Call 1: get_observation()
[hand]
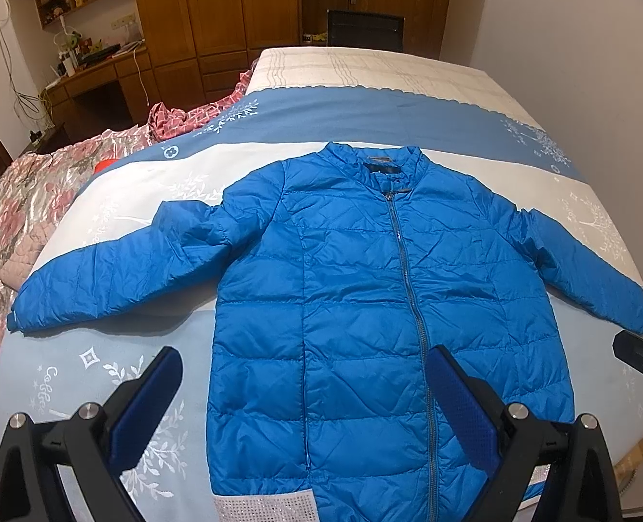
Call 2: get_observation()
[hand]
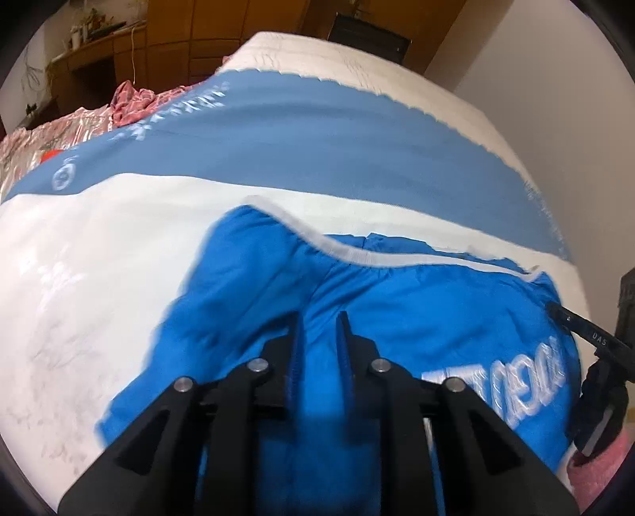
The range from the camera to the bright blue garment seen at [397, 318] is 14 cm.
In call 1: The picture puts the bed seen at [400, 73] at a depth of 82 cm.
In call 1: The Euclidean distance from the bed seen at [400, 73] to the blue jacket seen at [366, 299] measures 86 cm.
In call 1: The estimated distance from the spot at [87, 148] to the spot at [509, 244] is 183 cm.
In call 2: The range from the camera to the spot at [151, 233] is 15 cm.
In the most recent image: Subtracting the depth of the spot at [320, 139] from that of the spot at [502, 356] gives -11 cm.
